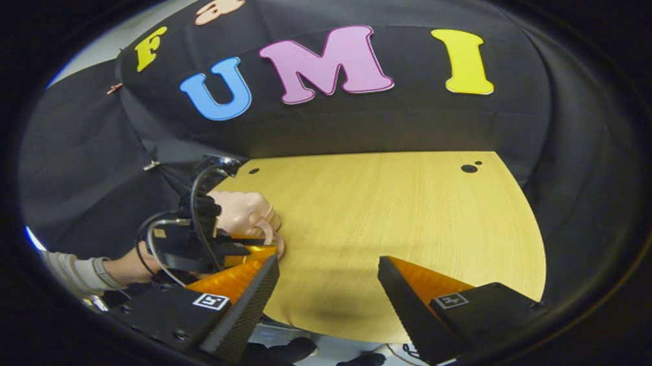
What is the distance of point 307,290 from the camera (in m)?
0.33

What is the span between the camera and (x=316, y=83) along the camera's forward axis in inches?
22.24

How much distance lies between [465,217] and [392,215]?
0.19 metres

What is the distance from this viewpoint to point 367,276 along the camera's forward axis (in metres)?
0.33

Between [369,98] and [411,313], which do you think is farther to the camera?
[369,98]

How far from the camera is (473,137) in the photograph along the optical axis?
530mm

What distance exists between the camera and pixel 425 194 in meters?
0.48

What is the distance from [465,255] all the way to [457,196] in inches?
7.79

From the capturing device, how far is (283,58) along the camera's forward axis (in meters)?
0.50

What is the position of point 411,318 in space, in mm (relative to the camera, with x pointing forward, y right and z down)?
(73, 48, 84)

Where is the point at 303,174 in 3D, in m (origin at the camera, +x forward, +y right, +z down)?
(0.732, -0.084, -0.037)

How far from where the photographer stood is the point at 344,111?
632 millimetres

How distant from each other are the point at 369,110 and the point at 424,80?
233 mm

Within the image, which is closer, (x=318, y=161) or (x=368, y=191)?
(x=368, y=191)

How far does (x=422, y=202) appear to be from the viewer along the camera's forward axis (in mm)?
455

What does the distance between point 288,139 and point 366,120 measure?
33.9 centimetres

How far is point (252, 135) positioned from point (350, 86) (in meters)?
0.50

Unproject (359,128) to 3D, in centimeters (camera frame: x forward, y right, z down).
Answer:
(67.7, 11.9, -22.2)

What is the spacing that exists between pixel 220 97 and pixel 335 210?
0.71 metres

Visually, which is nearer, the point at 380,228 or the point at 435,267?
the point at 435,267

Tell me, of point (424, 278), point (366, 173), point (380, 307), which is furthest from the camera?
point (366, 173)

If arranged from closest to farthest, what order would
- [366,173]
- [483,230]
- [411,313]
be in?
[411,313]
[483,230]
[366,173]

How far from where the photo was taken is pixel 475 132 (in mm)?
510
